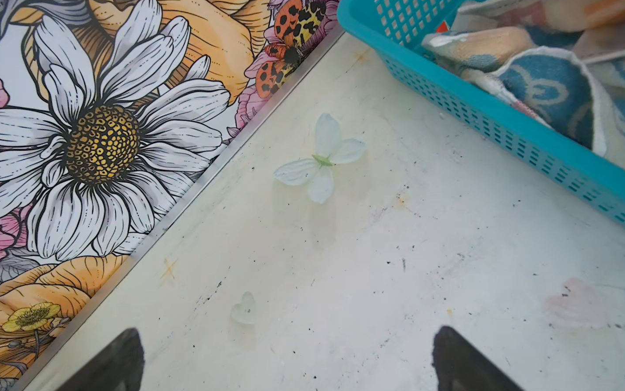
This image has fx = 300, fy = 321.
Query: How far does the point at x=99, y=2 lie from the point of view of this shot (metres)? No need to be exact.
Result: 0.26 m
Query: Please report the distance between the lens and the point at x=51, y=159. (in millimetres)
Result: 308 mm
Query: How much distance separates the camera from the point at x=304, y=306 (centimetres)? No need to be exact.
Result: 32 cm
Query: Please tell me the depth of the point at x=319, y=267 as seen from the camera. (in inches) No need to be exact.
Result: 13 in
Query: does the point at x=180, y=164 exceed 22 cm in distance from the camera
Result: yes
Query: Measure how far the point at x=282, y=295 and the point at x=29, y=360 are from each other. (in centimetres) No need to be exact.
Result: 47 cm
